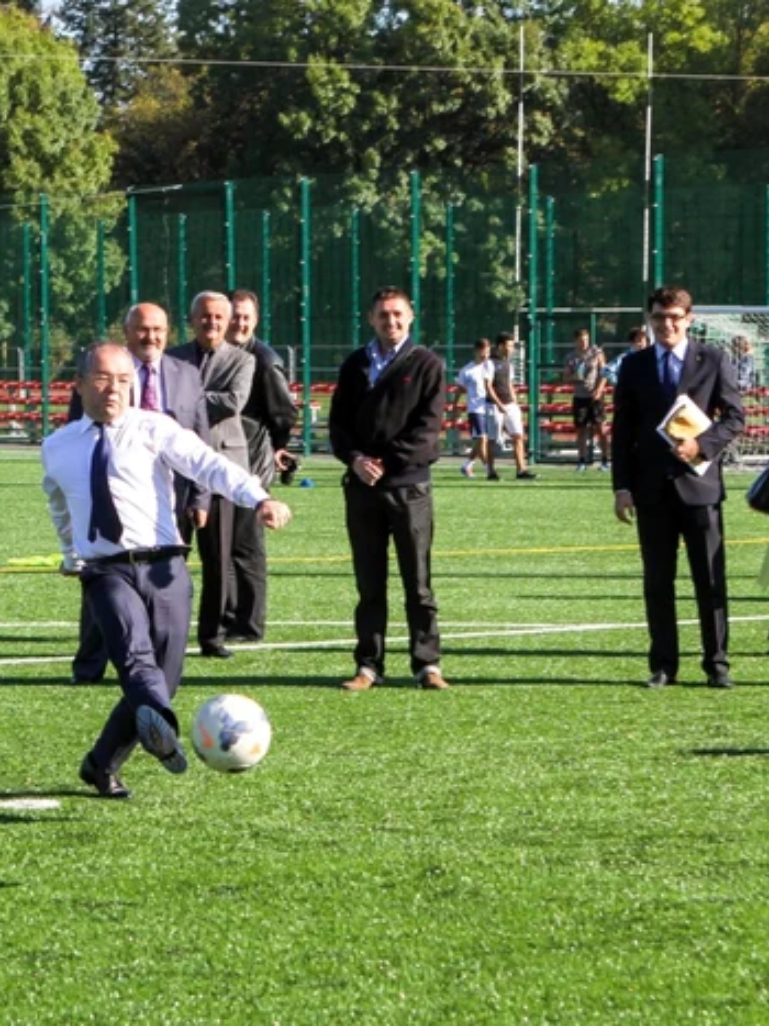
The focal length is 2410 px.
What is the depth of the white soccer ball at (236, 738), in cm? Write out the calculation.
Edges: (190, 732), (272, 732)
True size: about 27.6 cm
Size in the image = 272 - 190 = 82 px
Distance = focal length * true size / size in the image = 2410 * 27.6 / 82 = 811.2 cm
